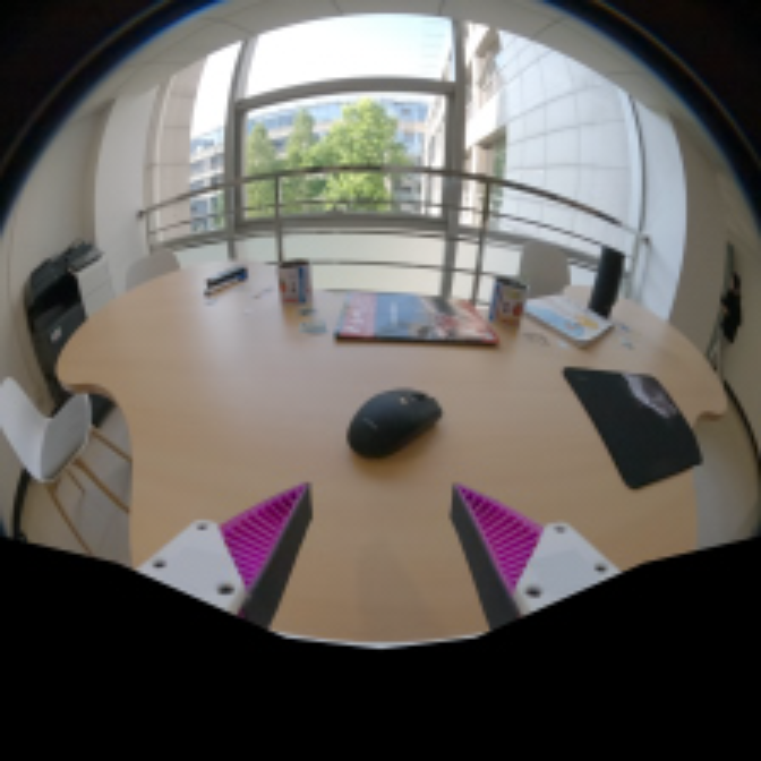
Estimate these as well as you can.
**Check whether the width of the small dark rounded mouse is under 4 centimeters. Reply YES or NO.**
NO

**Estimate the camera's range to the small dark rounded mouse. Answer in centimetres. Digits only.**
29.0

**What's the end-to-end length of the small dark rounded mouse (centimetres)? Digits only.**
9.4

